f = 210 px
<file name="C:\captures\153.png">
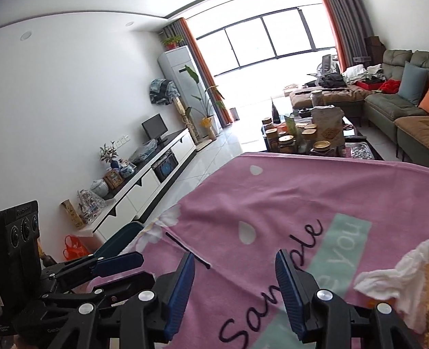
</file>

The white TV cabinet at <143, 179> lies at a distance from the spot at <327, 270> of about 2.152m.
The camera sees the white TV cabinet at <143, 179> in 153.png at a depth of 2.142m.
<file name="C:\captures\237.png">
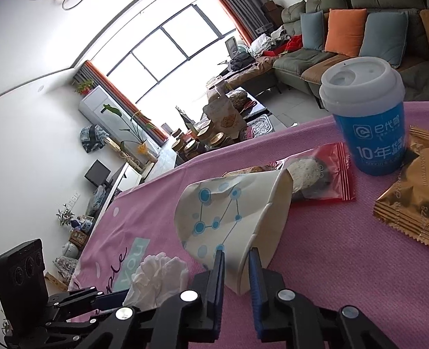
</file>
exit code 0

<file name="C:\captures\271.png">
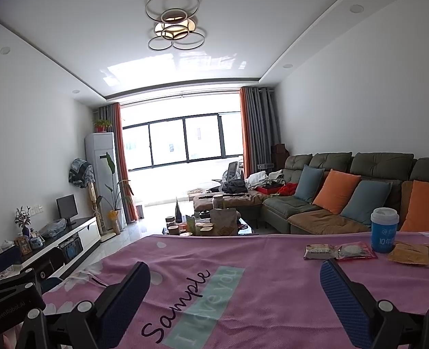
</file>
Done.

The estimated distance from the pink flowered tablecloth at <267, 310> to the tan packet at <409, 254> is 0.276m.
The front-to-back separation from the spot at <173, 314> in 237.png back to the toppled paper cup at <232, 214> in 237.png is 0.066m.
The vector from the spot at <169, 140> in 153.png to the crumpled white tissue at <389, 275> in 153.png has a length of 2.853m.
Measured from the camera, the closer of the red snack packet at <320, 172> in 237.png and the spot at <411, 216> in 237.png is the spot at <411, 216> in 237.png.
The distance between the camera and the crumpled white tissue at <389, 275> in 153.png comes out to 0.114m.
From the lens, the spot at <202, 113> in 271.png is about 4.887m away.
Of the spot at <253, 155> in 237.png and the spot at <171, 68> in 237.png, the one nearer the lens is the spot at <253, 155> in 237.png.
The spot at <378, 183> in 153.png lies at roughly 0.234m from the camera.
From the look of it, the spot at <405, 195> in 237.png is 0.085m from the camera.
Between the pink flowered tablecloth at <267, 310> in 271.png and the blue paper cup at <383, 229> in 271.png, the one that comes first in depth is the pink flowered tablecloth.
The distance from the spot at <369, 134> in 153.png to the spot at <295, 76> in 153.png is 3.130m.
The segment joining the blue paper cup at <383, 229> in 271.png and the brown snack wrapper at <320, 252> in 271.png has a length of 0.132m.
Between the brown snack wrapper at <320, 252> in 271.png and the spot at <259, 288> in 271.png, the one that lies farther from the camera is the brown snack wrapper at <320, 252> in 271.png.
